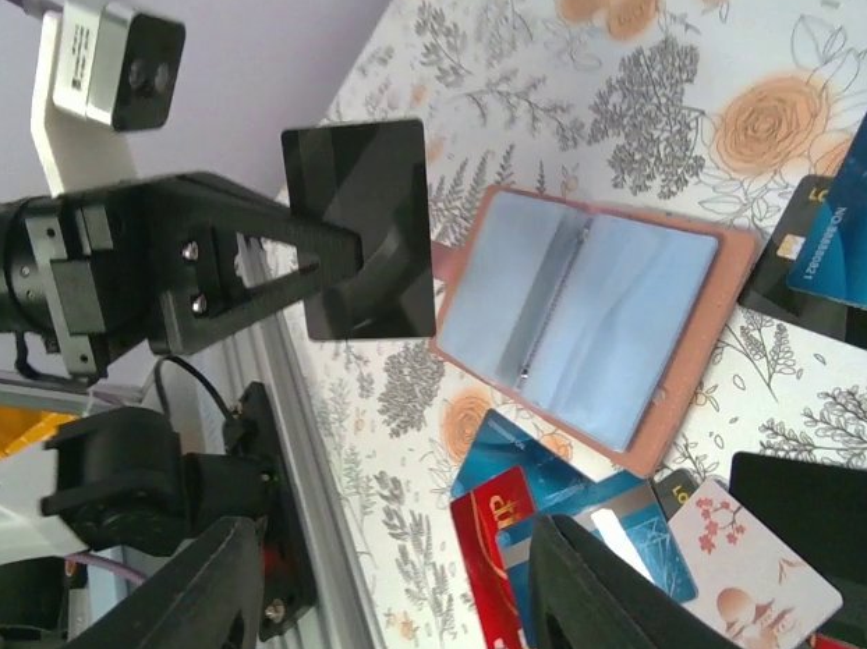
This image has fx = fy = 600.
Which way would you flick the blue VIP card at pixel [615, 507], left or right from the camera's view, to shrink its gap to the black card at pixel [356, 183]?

left

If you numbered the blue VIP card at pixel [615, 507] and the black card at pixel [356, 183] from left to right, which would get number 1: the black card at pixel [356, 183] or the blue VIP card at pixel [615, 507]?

the black card

